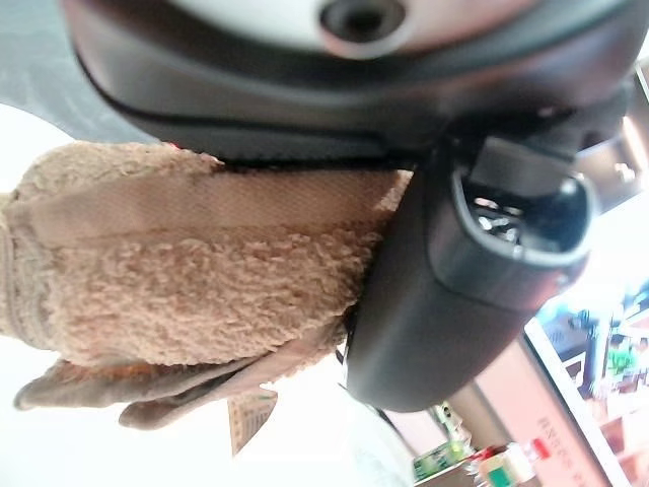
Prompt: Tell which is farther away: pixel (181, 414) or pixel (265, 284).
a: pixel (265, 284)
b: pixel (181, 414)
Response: b

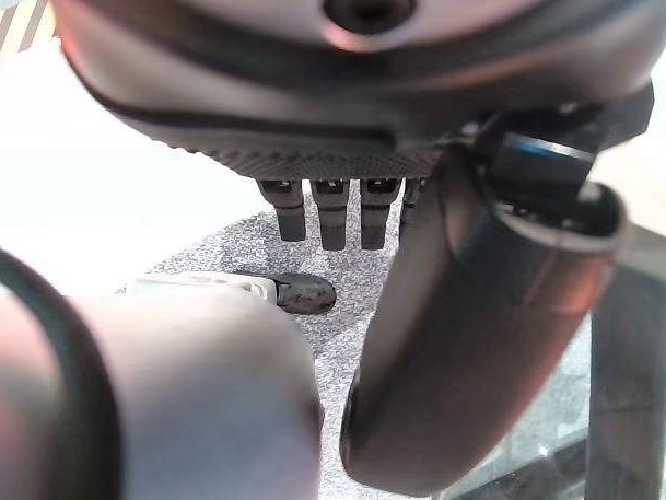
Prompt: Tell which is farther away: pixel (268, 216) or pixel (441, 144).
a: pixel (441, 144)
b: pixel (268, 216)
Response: b

